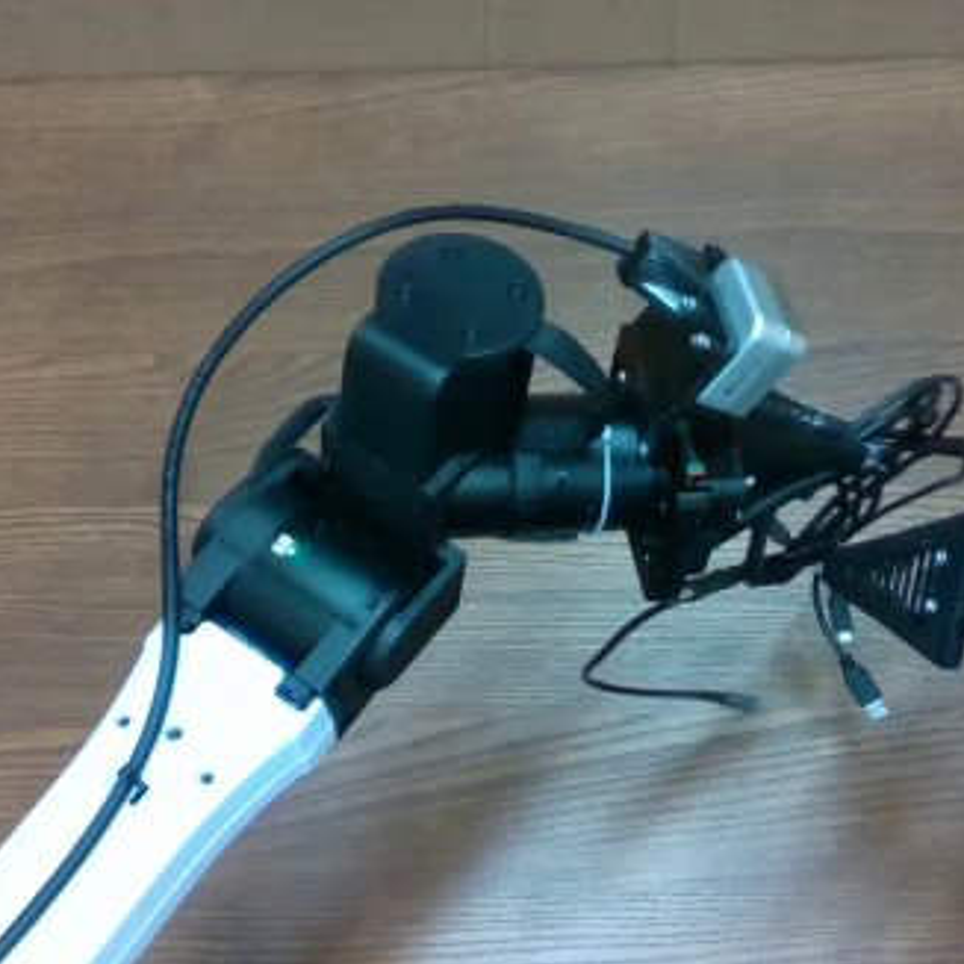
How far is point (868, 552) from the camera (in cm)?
60.5
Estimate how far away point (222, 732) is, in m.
0.44
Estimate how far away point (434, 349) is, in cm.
43.3
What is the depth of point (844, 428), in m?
0.56
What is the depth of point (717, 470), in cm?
50.2
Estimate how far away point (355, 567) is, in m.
0.46
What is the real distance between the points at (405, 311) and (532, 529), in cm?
11.8
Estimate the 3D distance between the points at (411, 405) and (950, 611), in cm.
26.2
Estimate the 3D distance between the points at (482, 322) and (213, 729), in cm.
15.9
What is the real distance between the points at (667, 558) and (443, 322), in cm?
13.6
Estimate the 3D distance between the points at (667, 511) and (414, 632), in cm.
10.7
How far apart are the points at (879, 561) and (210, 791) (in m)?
0.31
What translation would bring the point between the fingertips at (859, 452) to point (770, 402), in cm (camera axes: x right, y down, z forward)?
-4.1, -1.9, -2.4
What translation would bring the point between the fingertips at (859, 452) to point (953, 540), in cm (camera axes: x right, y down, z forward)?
3.9, 3.7, -0.2
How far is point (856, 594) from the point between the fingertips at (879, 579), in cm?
5.7
